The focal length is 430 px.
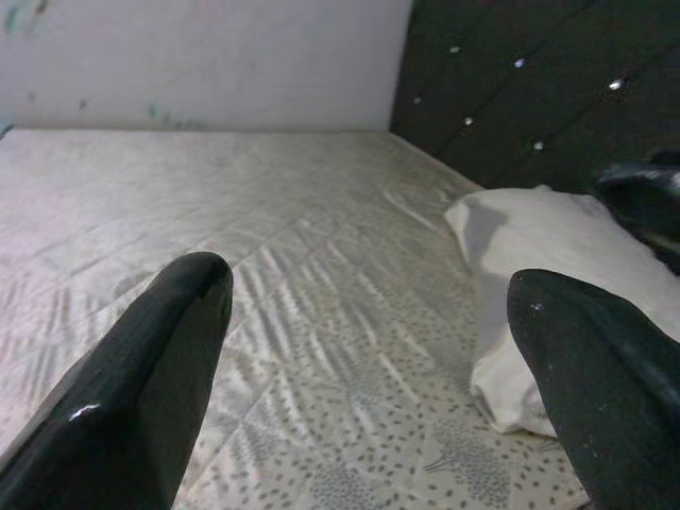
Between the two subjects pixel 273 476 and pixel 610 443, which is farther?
pixel 273 476

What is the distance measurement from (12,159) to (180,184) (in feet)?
1.241

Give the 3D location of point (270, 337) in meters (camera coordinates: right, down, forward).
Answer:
(-0.107, 0.115, 0.611)

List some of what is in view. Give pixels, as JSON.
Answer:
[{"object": "pillow", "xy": [542, 267]}]

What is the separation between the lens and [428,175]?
51.55 inches

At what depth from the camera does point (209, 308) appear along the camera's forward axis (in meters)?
0.086

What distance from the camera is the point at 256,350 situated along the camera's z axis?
58.7 cm

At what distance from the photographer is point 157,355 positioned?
0.213 ft

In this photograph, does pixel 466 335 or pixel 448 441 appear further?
pixel 466 335

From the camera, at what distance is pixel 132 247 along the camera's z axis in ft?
2.484

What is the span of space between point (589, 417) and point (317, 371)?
0.519 meters

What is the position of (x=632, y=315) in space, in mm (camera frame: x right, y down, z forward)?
(49, 10, 73)

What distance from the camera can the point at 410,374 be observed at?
1.936ft

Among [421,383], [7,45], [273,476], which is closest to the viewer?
[273,476]

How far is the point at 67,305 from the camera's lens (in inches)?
23.94

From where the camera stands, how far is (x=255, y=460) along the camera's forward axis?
0.451m

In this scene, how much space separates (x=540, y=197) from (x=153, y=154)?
37.12 inches

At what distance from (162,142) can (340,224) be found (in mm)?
630
